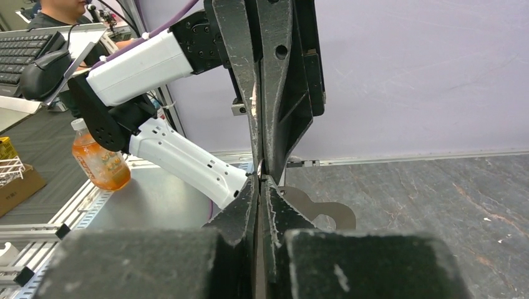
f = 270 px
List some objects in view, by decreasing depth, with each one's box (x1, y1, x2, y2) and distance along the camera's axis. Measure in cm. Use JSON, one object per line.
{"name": "cardboard box", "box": [0, 164, 46, 217], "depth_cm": 201.7}
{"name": "black keyboard", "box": [0, 28, 65, 97], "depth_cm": 49.7}
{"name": "black computer mouse", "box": [19, 49, 72, 101], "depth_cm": 41.7}

